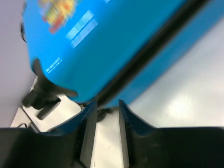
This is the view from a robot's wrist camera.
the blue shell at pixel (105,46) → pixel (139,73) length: 9cm.
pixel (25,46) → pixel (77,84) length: 64cm.
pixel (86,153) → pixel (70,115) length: 43cm.
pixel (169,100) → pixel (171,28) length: 16cm.
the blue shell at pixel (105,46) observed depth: 19cm.
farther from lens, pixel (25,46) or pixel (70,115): Pixel (25,46).
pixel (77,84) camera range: 22cm.
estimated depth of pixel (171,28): 21cm.
